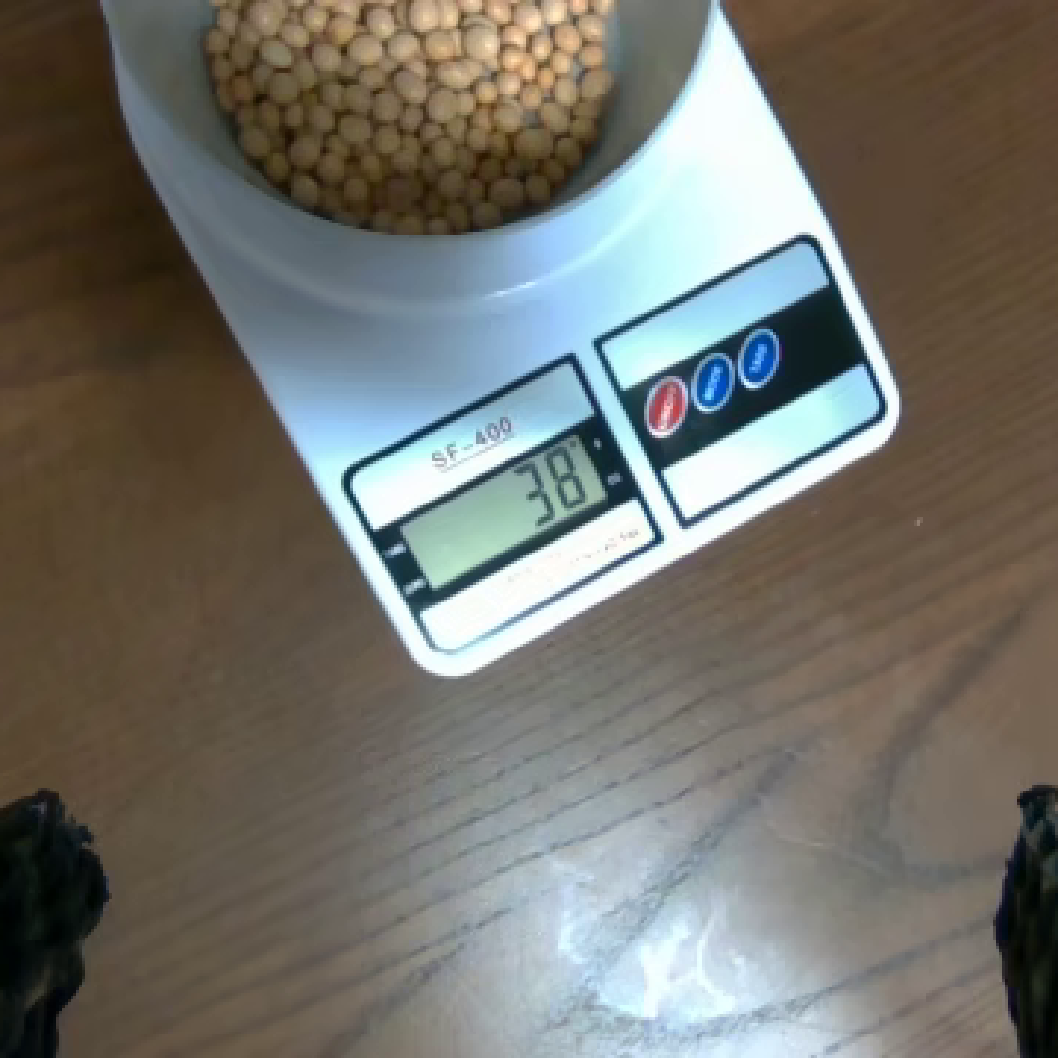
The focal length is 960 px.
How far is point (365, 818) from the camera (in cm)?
26.0
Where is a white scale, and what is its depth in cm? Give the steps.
Pixel: (571, 383)
Edges: (249, 358), (761, 87)
Apparent size = √((761 - 249)² + (358 - 87)²) = 579 px
Physical size ≈ 15.1 cm
Depth = focal length · physical size / apparent size = 960 · 15.1 / 579 = 25.0 cm
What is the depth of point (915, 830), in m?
0.282
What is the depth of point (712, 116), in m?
0.251
